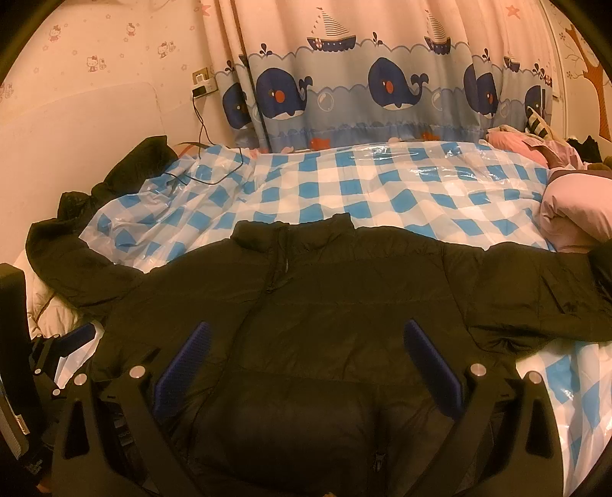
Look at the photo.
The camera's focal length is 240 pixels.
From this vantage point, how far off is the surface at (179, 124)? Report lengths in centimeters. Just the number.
95.7
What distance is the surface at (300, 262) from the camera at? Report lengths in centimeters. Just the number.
37.9
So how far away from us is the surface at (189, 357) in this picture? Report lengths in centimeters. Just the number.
8.4
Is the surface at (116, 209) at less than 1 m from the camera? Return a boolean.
true
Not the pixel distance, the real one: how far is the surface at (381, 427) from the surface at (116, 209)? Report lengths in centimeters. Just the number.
70.4
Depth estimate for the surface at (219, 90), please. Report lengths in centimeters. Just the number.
78.4
